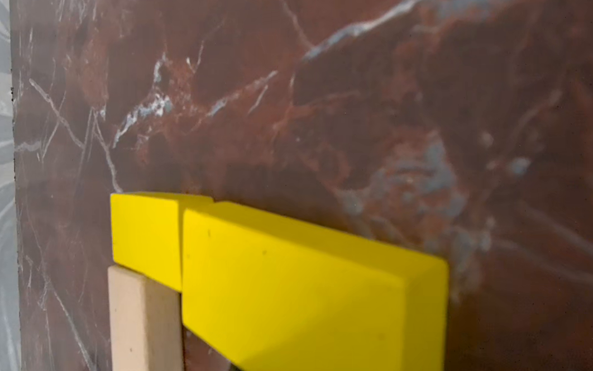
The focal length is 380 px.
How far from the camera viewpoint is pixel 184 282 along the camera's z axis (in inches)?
3.90

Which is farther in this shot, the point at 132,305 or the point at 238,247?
the point at 132,305

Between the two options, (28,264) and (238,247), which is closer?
(238,247)

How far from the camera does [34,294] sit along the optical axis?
0.285 metres

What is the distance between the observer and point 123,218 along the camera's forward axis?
12.8 centimetres

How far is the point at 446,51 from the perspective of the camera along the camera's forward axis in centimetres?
6.5

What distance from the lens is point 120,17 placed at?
0.152 metres

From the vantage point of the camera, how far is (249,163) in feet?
0.330

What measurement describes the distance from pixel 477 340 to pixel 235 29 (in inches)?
3.36

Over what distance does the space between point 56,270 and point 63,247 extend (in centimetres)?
2.3

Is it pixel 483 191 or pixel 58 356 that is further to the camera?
pixel 58 356

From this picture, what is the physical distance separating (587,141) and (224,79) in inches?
3.18

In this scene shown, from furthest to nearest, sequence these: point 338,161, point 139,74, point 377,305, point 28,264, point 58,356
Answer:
point 28,264, point 58,356, point 139,74, point 338,161, point 377,305

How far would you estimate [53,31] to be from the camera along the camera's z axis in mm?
221

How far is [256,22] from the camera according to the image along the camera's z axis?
0.095 meters

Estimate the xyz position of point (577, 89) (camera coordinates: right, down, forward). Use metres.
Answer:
(0.037, -0.012, 0.055)

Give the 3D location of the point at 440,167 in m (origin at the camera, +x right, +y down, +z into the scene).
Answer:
(0.024, -0.003, 0.068)

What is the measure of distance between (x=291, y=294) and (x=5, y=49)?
45.1 centimetres

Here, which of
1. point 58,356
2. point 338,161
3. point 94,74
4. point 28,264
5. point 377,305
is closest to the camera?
point 377,305

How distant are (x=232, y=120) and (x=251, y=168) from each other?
15 mm

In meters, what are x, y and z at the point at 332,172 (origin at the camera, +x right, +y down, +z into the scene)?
(0.007, -0.003, 0.083)

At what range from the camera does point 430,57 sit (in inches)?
2.64

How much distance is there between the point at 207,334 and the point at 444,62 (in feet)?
0.249
